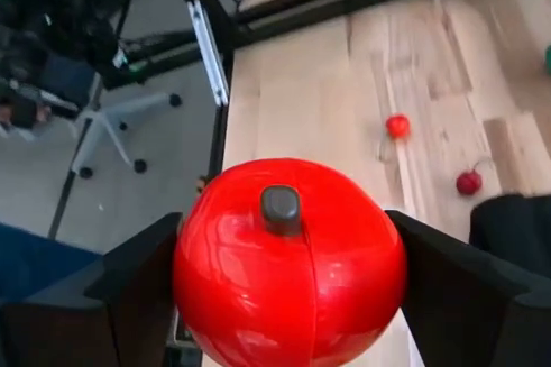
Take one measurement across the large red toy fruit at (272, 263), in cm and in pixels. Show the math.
Real size ≈ 5.4 cm
Edge pixels: (174, 263), (405, 263)
Size in the image = 405 - 174 = 231 px
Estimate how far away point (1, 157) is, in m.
2.462
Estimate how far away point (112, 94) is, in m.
2.094
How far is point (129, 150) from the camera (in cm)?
186.9
